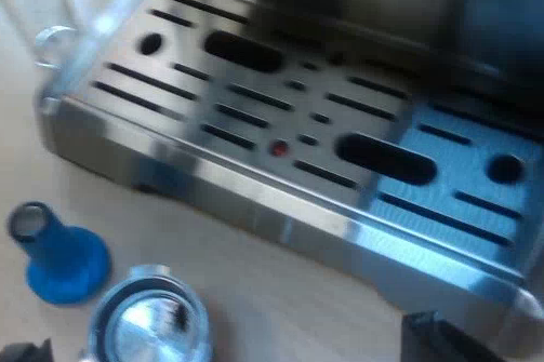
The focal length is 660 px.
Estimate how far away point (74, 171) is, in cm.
44.9
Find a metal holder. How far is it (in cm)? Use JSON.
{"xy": [145, 339], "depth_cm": 33.7}
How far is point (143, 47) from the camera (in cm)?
41.6
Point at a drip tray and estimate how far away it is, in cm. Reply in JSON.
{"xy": [314, 161], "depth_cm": 35.7}
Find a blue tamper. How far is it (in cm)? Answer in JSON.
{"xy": [58, 258], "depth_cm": 37.4}
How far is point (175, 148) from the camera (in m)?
0.377
